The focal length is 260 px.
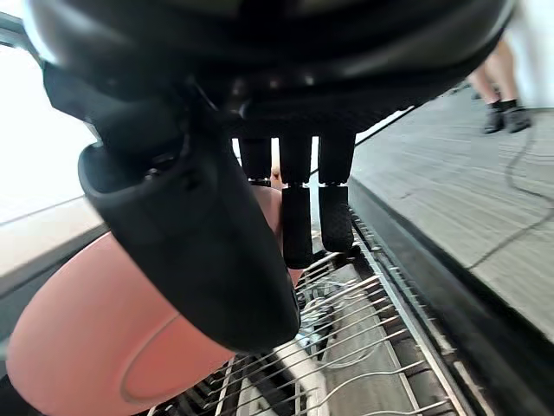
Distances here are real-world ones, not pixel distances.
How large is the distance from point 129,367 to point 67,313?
4.3 centimetres

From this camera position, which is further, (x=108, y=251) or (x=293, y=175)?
(x=293, y=175)

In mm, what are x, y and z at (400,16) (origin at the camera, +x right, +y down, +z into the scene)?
(20, -33, 43)

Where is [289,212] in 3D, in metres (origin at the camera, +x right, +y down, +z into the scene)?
(0.004, 0.000, 0.128)

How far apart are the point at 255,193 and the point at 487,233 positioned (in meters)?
1.17

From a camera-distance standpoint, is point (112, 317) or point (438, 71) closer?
point (438, 71)

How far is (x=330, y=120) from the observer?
2.65 inches

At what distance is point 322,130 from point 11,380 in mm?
175

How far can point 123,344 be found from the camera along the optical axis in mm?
111

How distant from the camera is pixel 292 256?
0.409 feet

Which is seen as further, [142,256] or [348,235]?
[348,235]

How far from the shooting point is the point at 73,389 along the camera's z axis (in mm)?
118

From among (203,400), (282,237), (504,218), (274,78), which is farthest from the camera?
(504,218)

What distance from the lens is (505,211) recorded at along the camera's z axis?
3.327 feet

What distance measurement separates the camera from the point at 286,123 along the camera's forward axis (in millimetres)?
73

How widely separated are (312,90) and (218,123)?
2.2 centimetres

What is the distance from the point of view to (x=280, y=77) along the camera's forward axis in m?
0.05

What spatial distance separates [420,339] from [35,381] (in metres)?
0.31

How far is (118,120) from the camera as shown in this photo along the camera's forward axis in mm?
50

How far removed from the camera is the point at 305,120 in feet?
0.23

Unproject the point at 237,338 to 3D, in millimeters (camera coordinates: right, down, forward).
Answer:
(-11, 32, 66)

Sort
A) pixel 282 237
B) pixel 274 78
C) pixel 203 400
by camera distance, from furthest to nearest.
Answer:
pixel 203 400
pixel 282 237
pixel 274 78

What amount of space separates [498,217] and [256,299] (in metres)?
1.28
